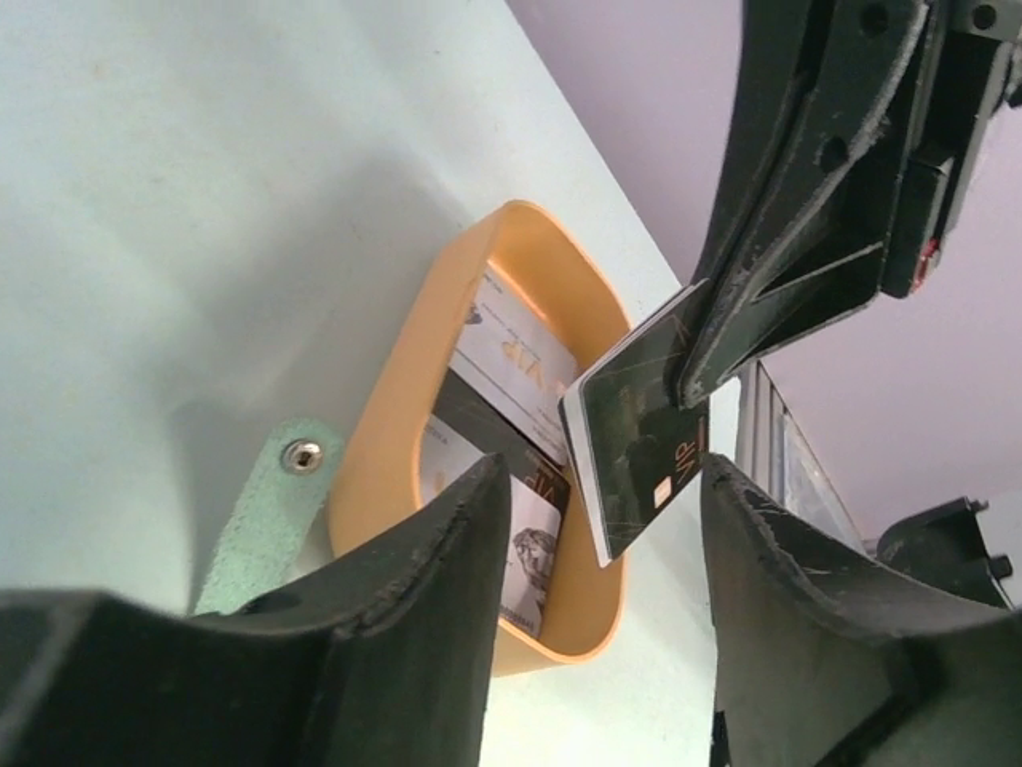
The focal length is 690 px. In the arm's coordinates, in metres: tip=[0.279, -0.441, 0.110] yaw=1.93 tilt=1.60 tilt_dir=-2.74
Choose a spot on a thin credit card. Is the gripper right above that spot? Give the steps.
Thin credit card: pixel (634, 438)
Where the gripper would land: (315, 591)
Offset right in the picture ≈ 0.034 m
Offset up in the picture ≈ 0.036 m
Picture right, in the arm's axes = (cos(yaw), sin(yaw)) = (cos(1.93), sin(1.93)) = (-0.352, 0.936)
Picture up, in the arm's axes = (-sin(yaw), cos(yaw)) = (-0.936, -0.352)
Move = offset right × picture right + offset up × picture up = 0.034 × (-0.352, 0.936) + 0.036 × (-0.936, -0.352) = (-0.046, 0.019) m
New position = tip + move = (0.279, -0.441) + (-0.046, 0.019) = (0.233, -0.422) m
Length of the move = √((-0.046)² + 0.019²) = 0.050 m
Lined up (within 0.02 m)? 0.050 ≥ 0.02, so no
